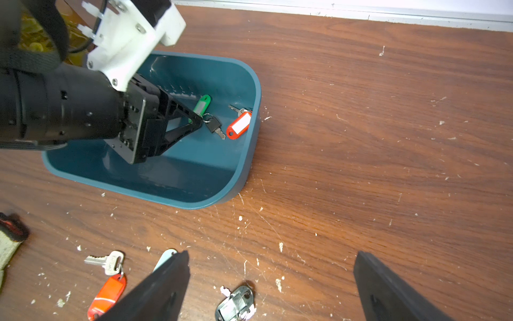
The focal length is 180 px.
**Suppose the green-tagged key seen at 203,102 was accidentally set down in the red-tagged key seen at 107,297's spot. To return it, should it go right or left in this view?**
right

**Horizontally speaking, is the green-tagged key seen at 203,102 between the red-tagged key seen at 107,297 and the left edge of the image?**
no

